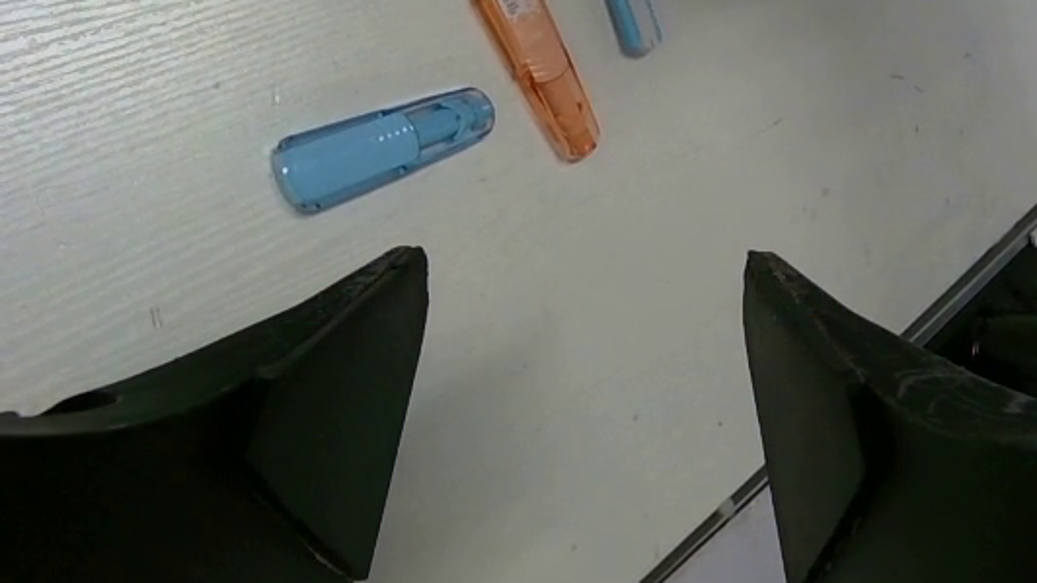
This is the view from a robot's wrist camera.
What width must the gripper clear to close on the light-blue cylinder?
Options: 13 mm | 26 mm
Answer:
26 mm
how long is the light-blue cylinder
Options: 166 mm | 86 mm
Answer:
86 mm
